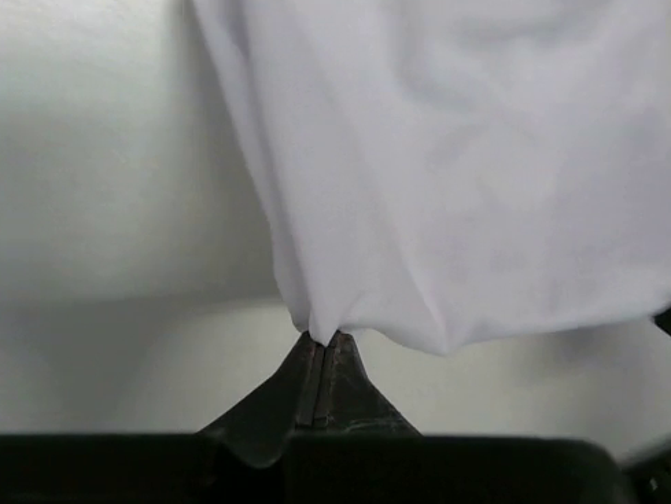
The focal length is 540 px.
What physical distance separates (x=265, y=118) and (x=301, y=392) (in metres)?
0.11

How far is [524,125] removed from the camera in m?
0.24

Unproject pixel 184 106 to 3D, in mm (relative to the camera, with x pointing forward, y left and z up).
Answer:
(190, 52, 50)

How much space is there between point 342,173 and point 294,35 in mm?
49

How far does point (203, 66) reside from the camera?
189mm

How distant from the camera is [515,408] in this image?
36.1 centimetres

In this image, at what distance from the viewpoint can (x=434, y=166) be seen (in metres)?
0.22

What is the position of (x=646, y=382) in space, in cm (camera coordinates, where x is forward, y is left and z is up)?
(45.7, -27.3, -11.4)

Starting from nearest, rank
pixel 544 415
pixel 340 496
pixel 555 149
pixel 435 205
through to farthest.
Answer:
pixel 340 496, pixel 435 205, pixel 555 149, pixel 544 415

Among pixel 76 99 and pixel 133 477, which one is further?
pixel 76 99

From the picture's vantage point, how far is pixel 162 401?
22.3 centimetres

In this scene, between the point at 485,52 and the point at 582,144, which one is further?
the point at 582,144

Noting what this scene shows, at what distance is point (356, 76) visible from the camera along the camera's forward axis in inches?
7.85

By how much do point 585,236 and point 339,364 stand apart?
0.18 m

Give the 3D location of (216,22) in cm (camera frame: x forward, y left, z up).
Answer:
(17.7, 3.8, 7.3)

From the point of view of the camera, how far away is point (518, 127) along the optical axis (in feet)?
0.80

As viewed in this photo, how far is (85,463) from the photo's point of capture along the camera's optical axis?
33 mm

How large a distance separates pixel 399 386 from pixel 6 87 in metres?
0.22

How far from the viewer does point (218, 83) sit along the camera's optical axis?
193 mm

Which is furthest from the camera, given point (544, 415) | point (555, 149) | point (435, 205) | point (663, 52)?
point (544, 415)

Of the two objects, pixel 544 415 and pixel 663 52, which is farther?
pixel 544 415

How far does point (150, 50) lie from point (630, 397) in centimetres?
45.6

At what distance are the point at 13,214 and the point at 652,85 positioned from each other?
1.005 feet
